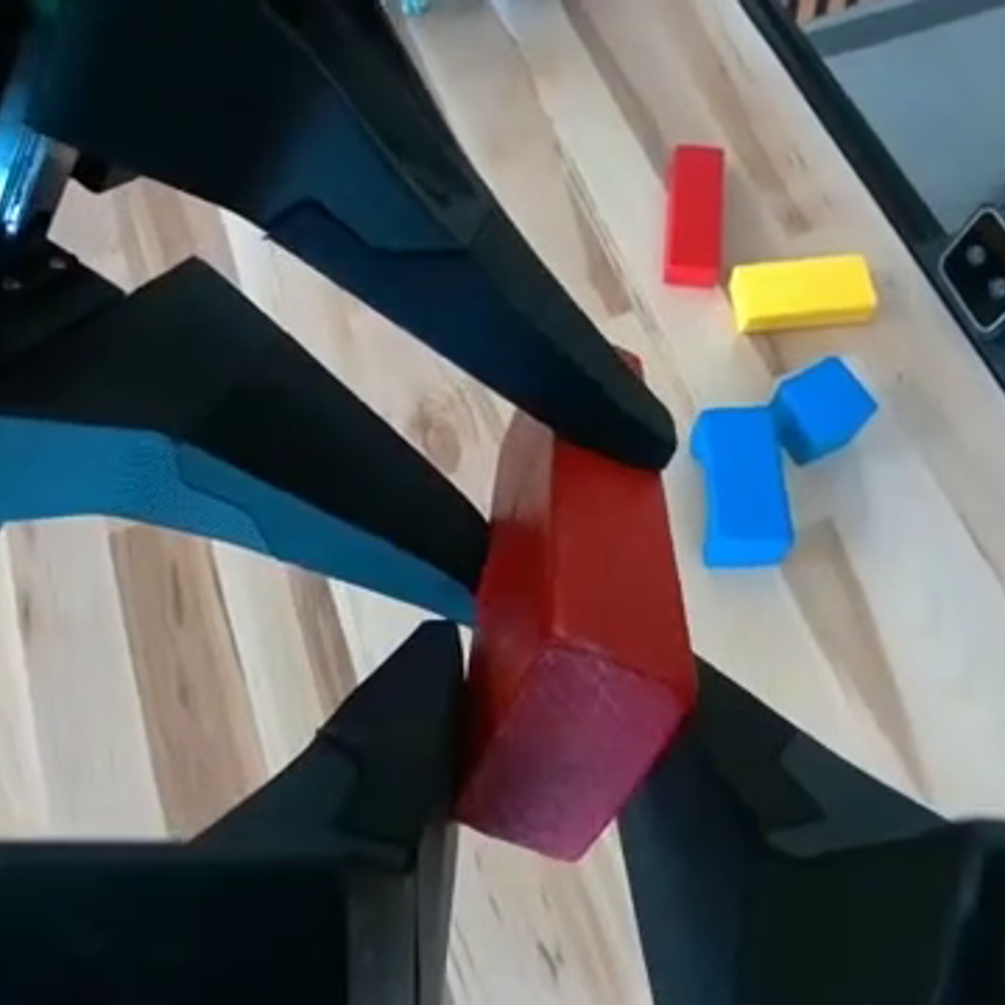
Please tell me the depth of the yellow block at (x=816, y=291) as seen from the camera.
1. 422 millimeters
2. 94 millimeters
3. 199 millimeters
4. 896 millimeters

1.

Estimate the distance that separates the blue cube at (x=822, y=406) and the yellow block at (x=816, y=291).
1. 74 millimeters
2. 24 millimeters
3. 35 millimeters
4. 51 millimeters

1.

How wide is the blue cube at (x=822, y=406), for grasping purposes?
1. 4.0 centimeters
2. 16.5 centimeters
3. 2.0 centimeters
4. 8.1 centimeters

1.

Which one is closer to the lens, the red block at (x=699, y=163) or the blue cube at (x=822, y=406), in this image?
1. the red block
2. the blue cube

2.

